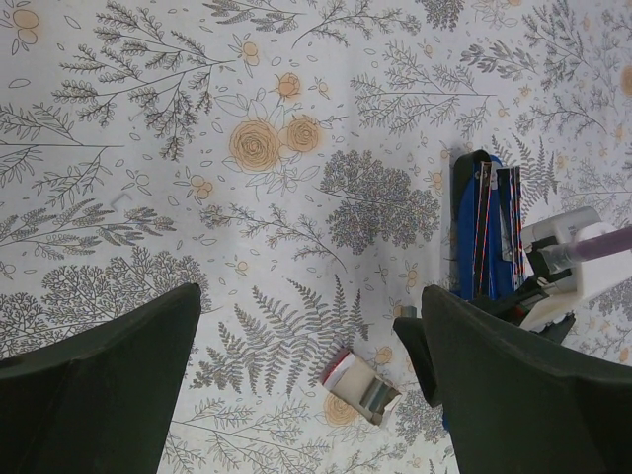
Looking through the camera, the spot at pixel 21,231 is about 9.4 in away.
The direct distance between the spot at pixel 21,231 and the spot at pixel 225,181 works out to 5.2 in.
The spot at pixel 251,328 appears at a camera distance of 12.0 in.
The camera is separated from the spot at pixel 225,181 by 11.3 in.
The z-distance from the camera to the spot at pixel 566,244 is 7.9 in.
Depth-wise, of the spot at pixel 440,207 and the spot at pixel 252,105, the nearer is the spot at pixel 252,105.
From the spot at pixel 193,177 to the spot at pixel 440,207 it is 9.1 in.
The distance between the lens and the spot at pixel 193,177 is 10.9 in.
